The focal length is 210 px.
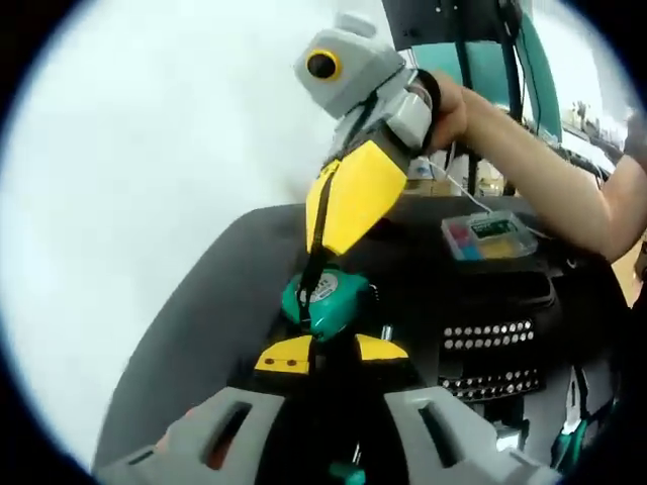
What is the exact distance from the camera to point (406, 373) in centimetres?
6.7

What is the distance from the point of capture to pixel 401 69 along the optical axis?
103mm

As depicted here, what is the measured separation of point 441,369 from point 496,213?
0.22m

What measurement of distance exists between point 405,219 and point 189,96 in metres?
0.45

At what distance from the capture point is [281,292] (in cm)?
21.5

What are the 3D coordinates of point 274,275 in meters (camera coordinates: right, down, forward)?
(-0.062, 0.038, 0.241)

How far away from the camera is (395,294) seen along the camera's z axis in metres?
0.17

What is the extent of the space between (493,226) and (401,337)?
0.585 ft

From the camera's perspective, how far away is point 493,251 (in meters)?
0.17

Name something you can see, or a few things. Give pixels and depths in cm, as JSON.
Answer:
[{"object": "open toolbox", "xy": [505, 302], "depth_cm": 11.9}, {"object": "green tape measure", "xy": [326, 300], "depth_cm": 13.1}]

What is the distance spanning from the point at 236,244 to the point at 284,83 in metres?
0.55

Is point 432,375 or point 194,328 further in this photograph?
point 194,328

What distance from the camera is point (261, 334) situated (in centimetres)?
17.8

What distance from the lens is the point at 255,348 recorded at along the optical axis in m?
0.17

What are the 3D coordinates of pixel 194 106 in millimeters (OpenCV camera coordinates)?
(-262, -266, 295)

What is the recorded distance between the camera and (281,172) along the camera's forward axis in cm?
57.9

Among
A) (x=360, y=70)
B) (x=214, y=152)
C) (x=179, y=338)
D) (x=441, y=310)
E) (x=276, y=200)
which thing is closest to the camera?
(x=360, y=70)

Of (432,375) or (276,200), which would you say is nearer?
(432,375)
